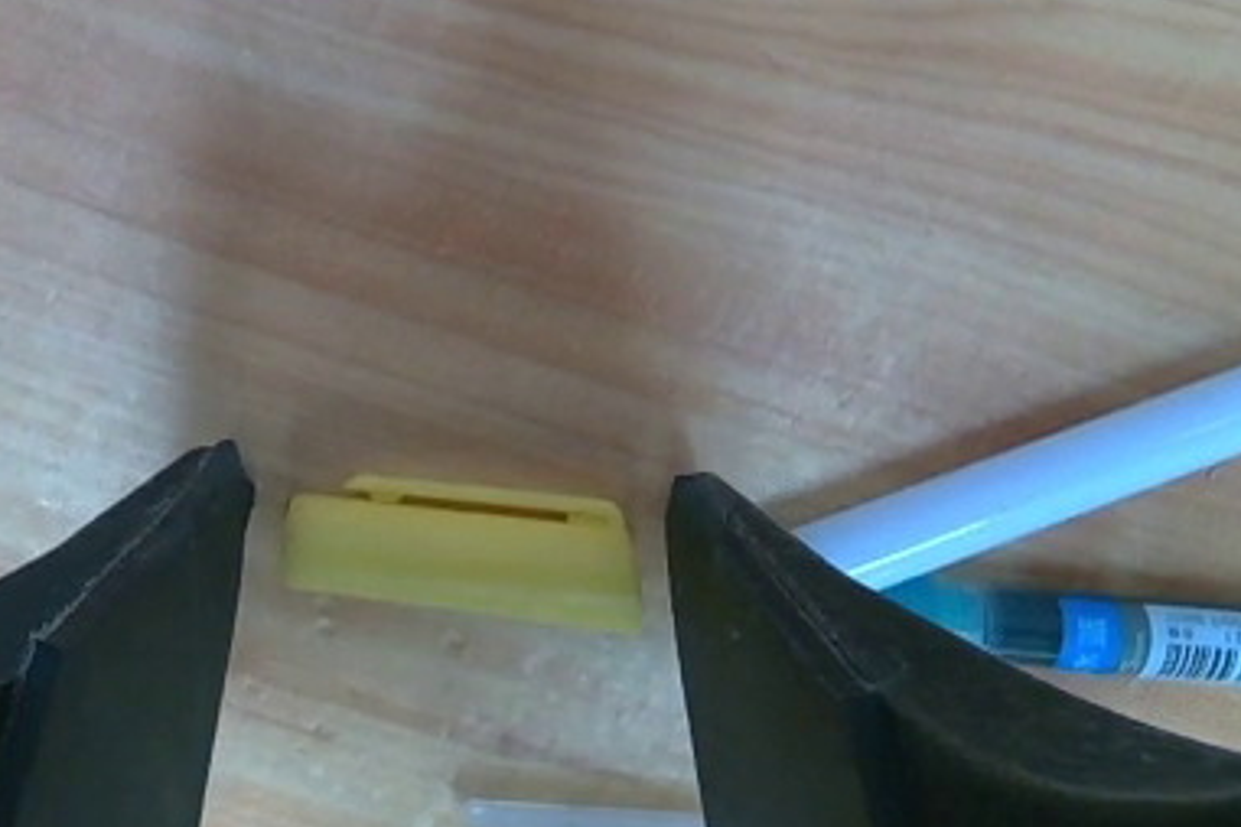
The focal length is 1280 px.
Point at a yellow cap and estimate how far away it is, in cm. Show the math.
Location: (402, 542)
Endpoints: (289, 530), (632, 568)
Span in pixels = sqrt((632 - 289)^2 + (568 - 530)^2) = 345 px
Actual span ≈ 4.0 cm
Distance = focal length * actual span / span in pixels = 1280 * 4.0 / 345 = 14.8 cm
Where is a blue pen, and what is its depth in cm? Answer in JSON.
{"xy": [1197, 643], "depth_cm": 14.7}
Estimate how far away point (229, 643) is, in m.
0.147
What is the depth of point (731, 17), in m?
0.139
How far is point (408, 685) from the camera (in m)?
0.159
